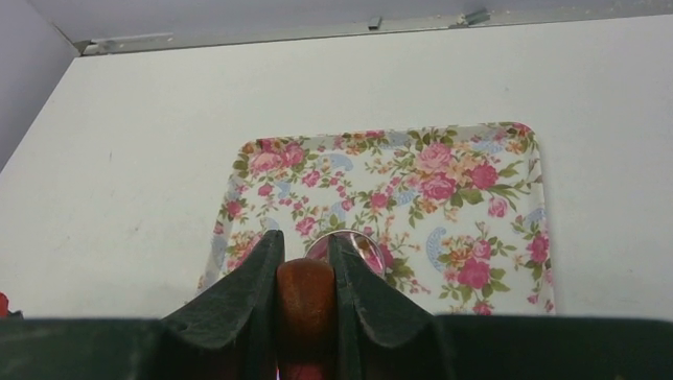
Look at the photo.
> Which is the far one, the surface at (420, 293) or the surface at (172, 93)?
The surface at (172, 93)
> Q: distance between the surface at (420, 293) and the surface at (447, 243)?
4.9 centimetres
> I'm wondering how far the surface at (172, 93) is from the surface at (443, 194).
39.2 centimetres
> Looking at this photo, what's the depth of the surface at (253, 93)?
55.5 centimetres
> How far away does the surface at (447, 243) sit from the point where this was shot?
38.5 centimetres
> The surface at (131, 168) from the surface at (253, 93), distance?
17.6 centimetres
